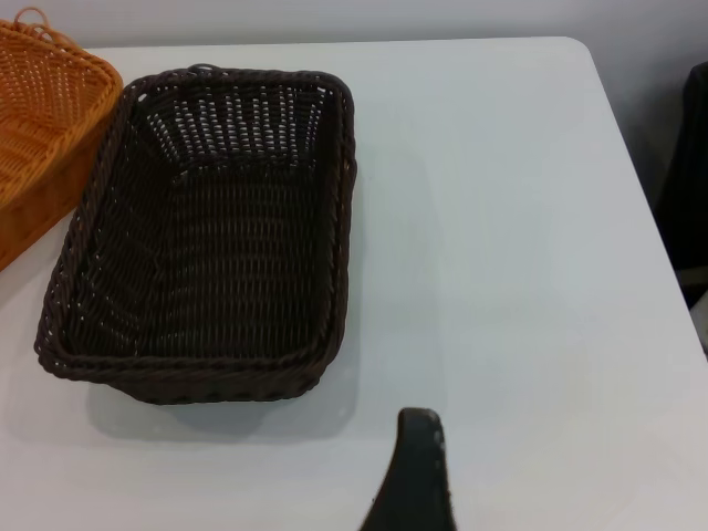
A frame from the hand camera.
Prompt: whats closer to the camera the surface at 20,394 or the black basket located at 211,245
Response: the surface at 20,394

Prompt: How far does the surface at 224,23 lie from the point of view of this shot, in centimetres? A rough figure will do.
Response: 78 cm

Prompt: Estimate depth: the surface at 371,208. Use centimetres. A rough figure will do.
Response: 61 cm

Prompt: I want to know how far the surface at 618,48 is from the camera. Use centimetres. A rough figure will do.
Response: 83 cm

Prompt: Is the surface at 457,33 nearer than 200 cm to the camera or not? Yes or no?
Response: yes

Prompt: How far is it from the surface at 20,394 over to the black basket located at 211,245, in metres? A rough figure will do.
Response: 0.19 m

